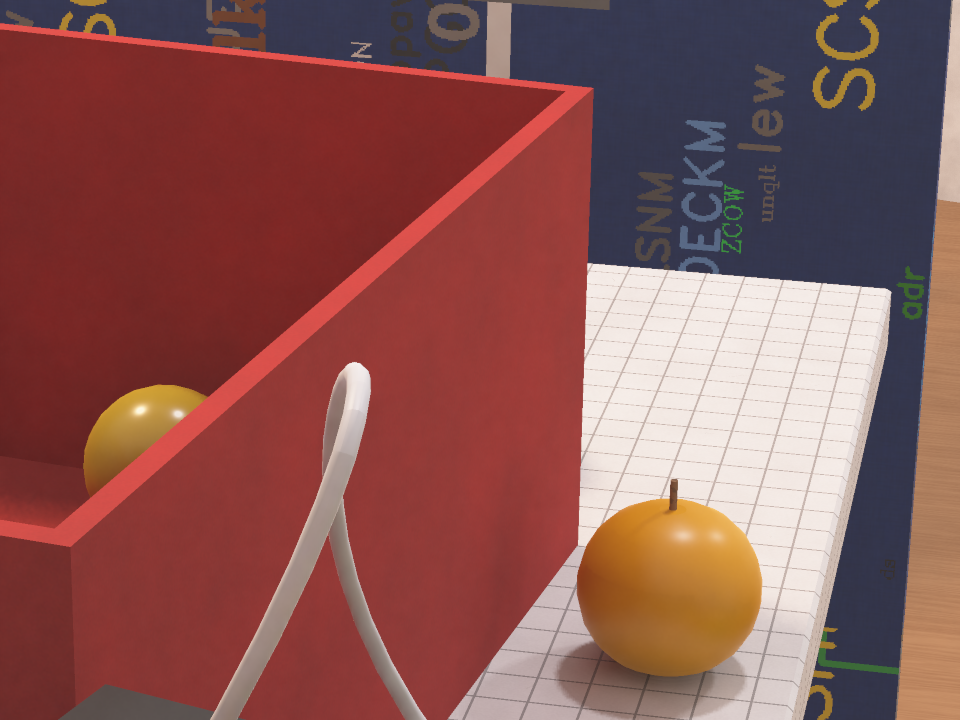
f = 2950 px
Tell me how far into the scene the spot at column 280, row 273 sits, measured from the camera.
Answer: The depth is 1055mm.
Is the spot at column 83, row 429 nearer the camera than the spot at column 107, row 687, or is it the reverse?
Answer: That's the spot at column 107, row 687.
Could you check which is nearer to the camera, the spot at column 200, row 660 or the spot at column 564, row 351?
Answer: I'd say the spot at column 200, row 660.
What depth does the camera see the spot at column 486, row 138 at?
Answer: Close to 1011mm.
Depth to the spot at column 370, row 120, please.
Answer: Approximately 1023mm.
